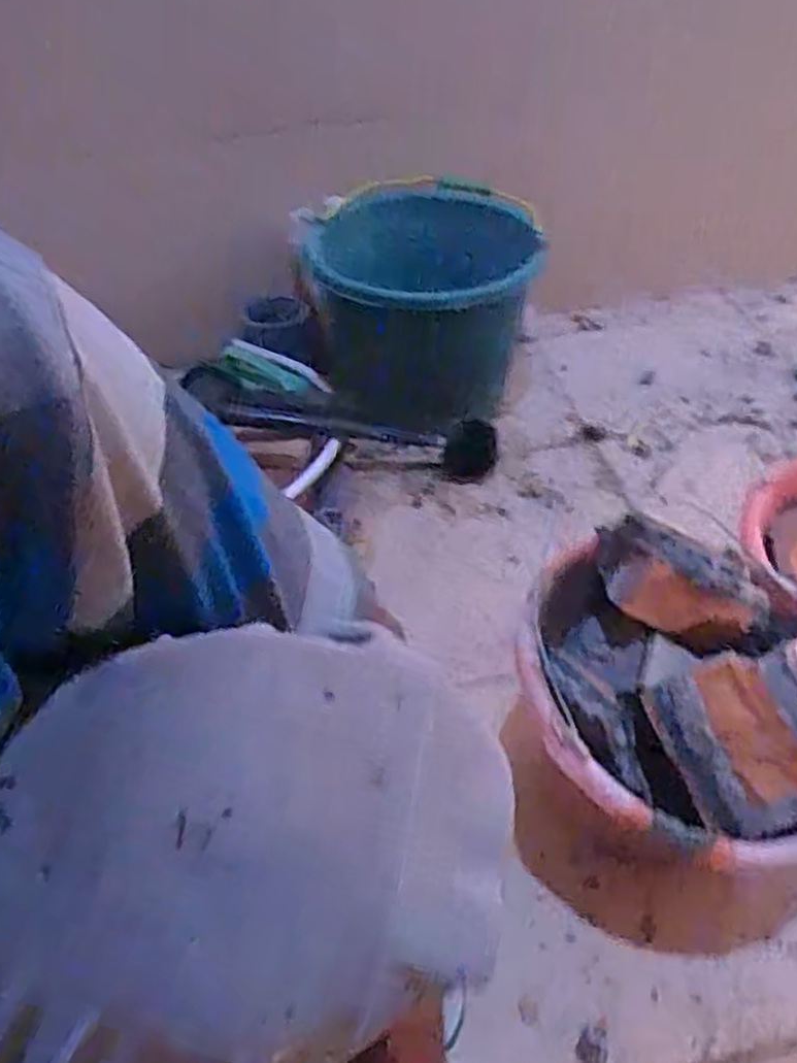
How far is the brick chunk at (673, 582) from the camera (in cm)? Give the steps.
Edge pixels: (597, 543), (767, 620)
Physical span ≈ 13.2 cm
Span in the image = √((767 - 597)² + (620 - 543)²) = 187 px
Focal length ≈ 790 px
Depth = focal length · physical span / span in the image = 790 · 13.2 / 187 = 55.8 cm
